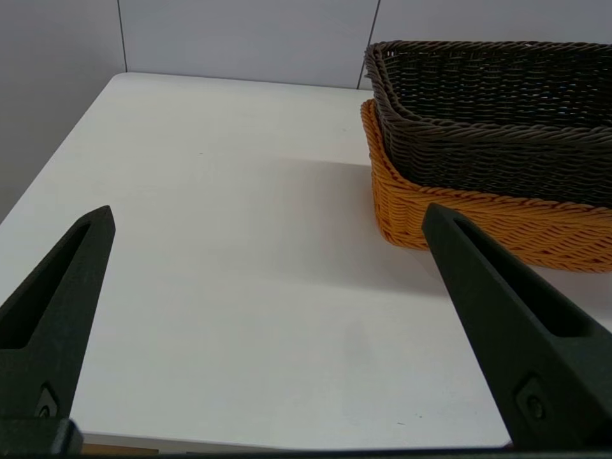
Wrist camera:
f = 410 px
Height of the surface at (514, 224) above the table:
7 centimeters
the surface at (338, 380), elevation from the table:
0 centimeters
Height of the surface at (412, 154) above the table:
11 centimeters
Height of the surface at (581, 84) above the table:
13 centimeters
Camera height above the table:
27 centimeters
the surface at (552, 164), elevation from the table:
12 centimeters
